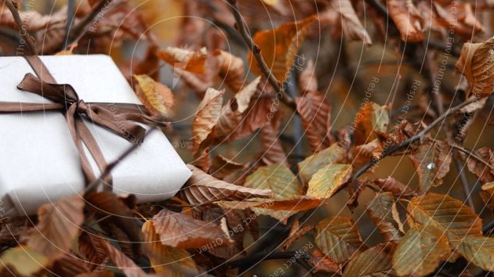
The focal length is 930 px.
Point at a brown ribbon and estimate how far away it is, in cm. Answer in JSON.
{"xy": [71, 112], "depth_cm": 61.3}
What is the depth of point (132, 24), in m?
0.805
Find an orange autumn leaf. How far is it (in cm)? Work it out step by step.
Pixel: (280, 47)
Endpoints: (254, 73), (310, 16)
Span in the image = sqrt((310 - 254)^2 + (73 - 16)^2) = 80 px
True span ≈ 6.0 cm
Distance from the camera = focal length * true span / span in the image = 930 * 6.0 / 80 = 69.8 cm
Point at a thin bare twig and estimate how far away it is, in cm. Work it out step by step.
Pixel: (445, 128)
Endpoints: (422, 42), (470, 206)
Span in the image = sqrt((470 - 422)^2 + (206 - 42)^2) = 171 px
True span ≈ 13.9 cm
Distance from the camera = focal length * true span / span in the image = 930 * 13.9 / 171 = 75.6 cm
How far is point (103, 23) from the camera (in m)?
0.802
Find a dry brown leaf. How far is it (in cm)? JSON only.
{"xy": [9, 21], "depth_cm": 74.9}
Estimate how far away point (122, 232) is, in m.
0.615
